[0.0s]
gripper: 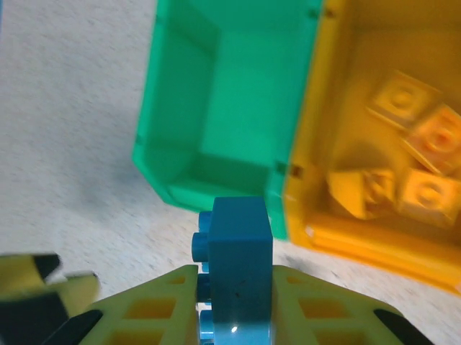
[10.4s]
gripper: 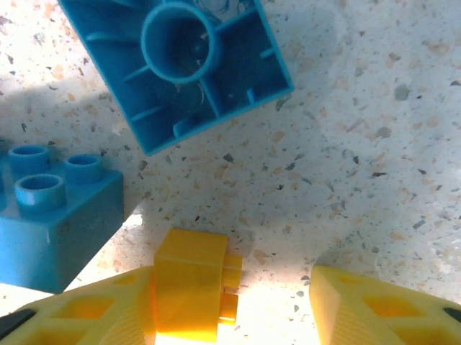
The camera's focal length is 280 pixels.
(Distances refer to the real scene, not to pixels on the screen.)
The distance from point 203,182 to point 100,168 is 2.9 cm.
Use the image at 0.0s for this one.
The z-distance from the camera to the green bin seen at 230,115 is 26.4 cm.
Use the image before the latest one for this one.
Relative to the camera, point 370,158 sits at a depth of 21.0 cm.
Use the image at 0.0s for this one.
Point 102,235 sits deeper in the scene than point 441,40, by 15.4 cm.
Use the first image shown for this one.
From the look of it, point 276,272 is 8.2 cm from the camera.
